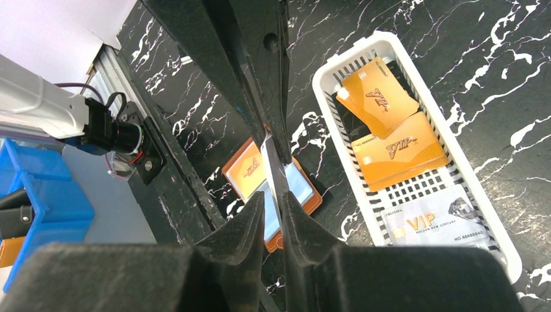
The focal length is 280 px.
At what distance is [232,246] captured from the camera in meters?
0.075

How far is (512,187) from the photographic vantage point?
10.49 inches

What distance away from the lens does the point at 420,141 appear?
0.302 metres

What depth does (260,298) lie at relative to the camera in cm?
39.3

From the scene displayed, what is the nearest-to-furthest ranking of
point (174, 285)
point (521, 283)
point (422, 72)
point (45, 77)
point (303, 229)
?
point (174, 285) < point (303, 229) < point (521, 283) < point (422, 72) < point (45, 77)

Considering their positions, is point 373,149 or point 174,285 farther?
point 373,149

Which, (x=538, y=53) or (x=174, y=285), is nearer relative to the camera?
(x=174, y=285)

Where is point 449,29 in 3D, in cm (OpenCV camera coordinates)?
(19.5, -14.5, 31.3)

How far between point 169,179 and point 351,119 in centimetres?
35.4

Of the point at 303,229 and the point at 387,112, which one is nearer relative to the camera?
the point at 303,229

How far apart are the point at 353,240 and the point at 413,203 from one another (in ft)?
0.271

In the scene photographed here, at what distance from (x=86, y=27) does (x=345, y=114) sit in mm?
677

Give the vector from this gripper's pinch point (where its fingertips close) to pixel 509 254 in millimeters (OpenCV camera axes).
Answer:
(195, 60, 82)

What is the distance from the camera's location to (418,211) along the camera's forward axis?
0.296m

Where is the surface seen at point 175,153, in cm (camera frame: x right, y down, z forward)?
(-18.9, -1.1, 52.9)

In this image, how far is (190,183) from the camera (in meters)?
0.504

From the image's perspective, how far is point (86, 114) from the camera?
0.450 meters

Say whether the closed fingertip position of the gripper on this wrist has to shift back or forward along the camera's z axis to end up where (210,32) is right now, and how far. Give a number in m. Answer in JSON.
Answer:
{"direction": "back", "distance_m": 0.018}

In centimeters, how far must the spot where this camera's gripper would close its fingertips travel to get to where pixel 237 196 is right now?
29.5

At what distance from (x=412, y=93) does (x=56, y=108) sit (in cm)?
47.1

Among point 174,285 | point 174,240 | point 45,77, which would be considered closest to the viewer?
point 174,285

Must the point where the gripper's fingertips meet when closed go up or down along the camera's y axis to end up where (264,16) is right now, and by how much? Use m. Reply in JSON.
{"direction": "up", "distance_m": 0.086}

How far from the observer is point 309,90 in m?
0.396

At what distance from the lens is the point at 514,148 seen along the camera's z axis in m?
0.270

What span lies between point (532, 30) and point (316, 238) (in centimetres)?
34.2

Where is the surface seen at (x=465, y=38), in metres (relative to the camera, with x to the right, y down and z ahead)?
(0.207, -0.131, 0.304)

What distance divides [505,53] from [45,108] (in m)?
0.557
